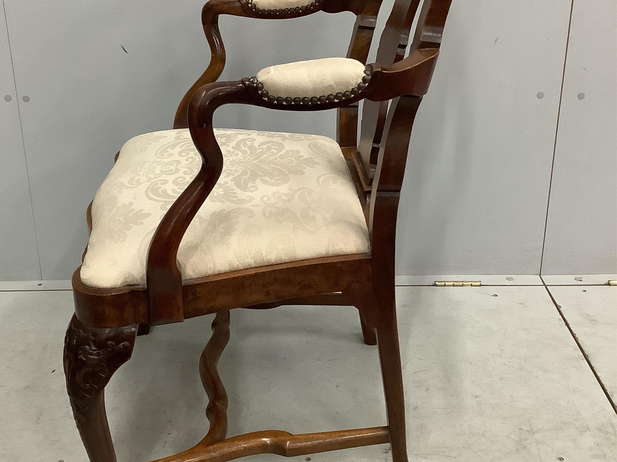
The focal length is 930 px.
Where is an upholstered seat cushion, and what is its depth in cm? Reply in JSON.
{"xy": [236, 210], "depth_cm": 145.8}
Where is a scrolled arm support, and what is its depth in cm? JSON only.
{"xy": [212, 161], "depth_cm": 130.5}
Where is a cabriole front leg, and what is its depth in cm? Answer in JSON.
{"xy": [91, 422], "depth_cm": 142.7}
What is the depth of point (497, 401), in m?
1.82
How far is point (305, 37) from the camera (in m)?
2.02
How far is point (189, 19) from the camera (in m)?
2.01
